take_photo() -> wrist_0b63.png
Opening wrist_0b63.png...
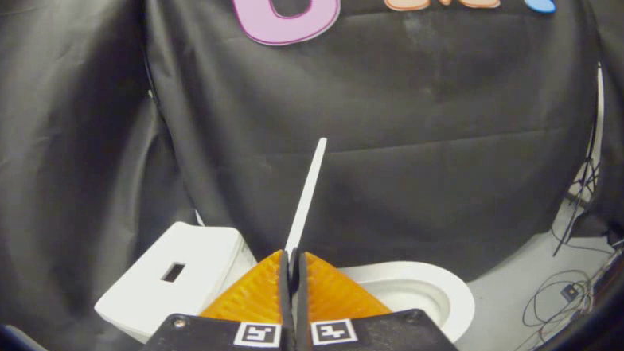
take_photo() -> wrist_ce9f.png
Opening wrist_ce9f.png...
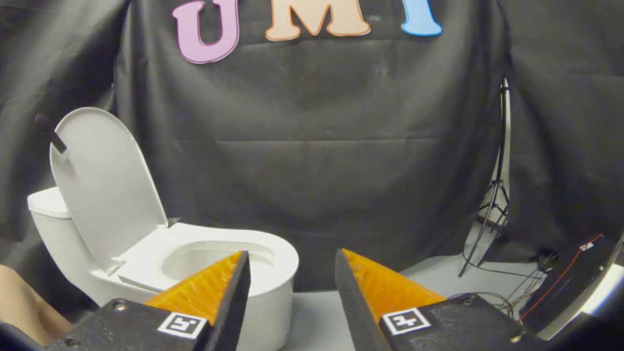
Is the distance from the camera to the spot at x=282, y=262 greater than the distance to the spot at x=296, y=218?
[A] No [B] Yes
A
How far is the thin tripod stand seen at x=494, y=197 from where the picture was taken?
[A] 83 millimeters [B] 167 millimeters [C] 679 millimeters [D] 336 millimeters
C
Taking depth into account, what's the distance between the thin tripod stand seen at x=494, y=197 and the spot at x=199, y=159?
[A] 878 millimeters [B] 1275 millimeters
A
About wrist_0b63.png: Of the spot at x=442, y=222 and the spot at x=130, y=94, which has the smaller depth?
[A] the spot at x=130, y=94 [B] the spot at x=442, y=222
A
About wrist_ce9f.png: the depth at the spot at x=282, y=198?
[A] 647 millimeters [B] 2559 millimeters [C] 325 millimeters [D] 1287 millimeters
A
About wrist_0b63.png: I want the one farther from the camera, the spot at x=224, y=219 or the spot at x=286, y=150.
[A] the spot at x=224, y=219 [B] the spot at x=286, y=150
A
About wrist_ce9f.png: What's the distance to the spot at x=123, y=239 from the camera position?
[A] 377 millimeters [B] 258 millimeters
A
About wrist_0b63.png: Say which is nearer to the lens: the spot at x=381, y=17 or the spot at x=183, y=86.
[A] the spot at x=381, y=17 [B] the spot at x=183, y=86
A
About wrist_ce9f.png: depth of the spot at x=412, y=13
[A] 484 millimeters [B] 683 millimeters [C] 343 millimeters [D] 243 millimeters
A
